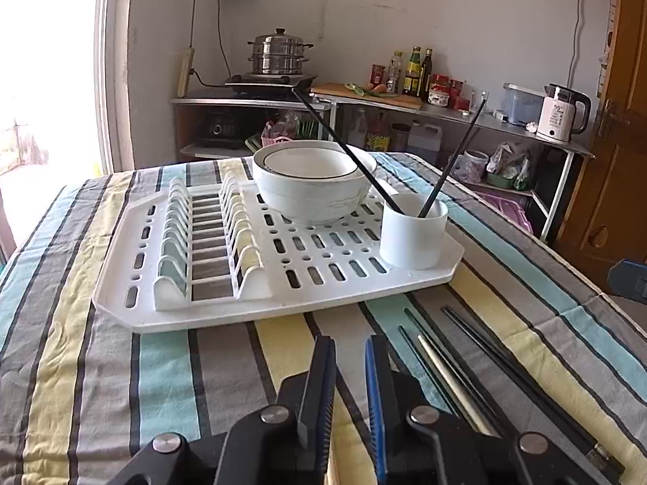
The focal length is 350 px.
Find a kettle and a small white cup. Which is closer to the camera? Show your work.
Kettle: at (560, 103), depth ≈ 113.4 cm
Small white cup: at (410, 240), depth ≈ 35.3 cm
Depths: 35.3 < 113.4
Closer: small white cup
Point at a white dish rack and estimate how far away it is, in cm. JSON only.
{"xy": [202, 256], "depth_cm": 35.9}
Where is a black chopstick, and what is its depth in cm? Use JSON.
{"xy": [432, 204], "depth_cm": 38.5}
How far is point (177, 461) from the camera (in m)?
0.060
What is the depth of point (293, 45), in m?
1.350
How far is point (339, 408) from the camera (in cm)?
23.3
